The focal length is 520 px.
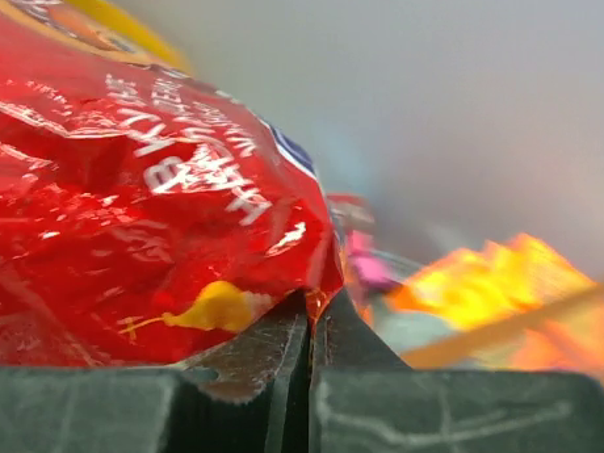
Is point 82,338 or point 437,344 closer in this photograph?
point 82,338

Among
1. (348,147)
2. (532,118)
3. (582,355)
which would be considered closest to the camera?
(582,355)

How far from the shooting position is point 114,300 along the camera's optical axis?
0.132 m

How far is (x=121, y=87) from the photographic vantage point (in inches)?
6.22

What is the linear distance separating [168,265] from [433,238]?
640 millimetres

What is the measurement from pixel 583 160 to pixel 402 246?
0.298 meters

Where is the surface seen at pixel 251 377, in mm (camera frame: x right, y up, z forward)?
(-7, -22, 75)

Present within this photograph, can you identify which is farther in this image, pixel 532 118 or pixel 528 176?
pixel 528 176

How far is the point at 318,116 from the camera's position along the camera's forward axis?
69.2 centimetres

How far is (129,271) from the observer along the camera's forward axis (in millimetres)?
133

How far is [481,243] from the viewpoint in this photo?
0.698m

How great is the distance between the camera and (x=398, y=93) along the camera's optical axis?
608mm

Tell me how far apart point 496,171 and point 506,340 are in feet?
0.817

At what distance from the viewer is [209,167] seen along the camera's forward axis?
14.3 centimetres

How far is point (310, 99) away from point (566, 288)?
388 mm

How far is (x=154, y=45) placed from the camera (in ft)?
2.389

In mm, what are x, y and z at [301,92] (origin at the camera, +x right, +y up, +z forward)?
(0, 177, 680)

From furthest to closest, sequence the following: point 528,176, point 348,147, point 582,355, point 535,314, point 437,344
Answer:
point 348,147, point 528,176, point 582,355, point 535,314, point 437,344

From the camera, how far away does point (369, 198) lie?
2.449ft

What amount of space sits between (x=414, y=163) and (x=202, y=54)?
0.328m

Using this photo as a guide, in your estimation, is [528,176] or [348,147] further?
[348,147]

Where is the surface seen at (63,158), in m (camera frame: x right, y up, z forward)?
(-0.061, 0.018, 0.136)

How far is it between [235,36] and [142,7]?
0.152 metres
